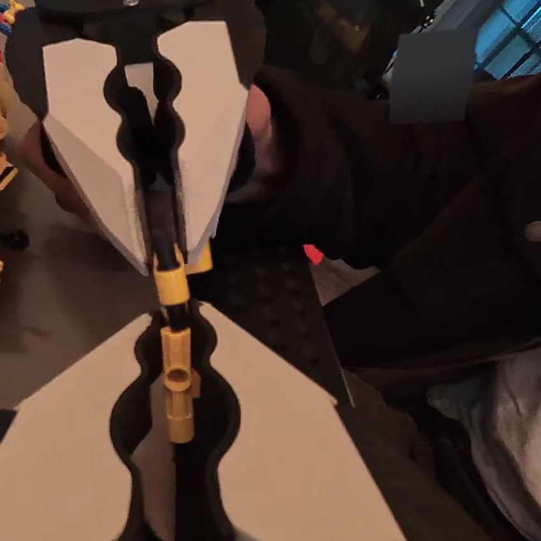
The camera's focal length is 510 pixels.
The spot at pixel [79, 236] closer than the spot at pixel [488, 205]? Yes or no?
yes
Figure out whether the spot at pixel [405, 208] or the spot at pixel [306, 115] is nearer the camera. Reply in plain English.
Pretty sure it's the spot at pixel [306, 115].
Would you say the spot at pixel [41, 202] sits under 7 inches away from the camera? Yes or no?
no
Calculate the distance from the spot at pixel [79, 236] to the spot at pixel [41, 202]. Reply in plain English.
I'd say 1.1 inches.
Distance of the spot at pixel [94, 16] from the lens? Reply in plain English.
About 7.6 inches.
How far apart are the spot at pixel [405, 208] and the spot at pixel [94, 16] in real space, point to point? Reply in plain English.
Roughly 11.2 inches in a straight line.
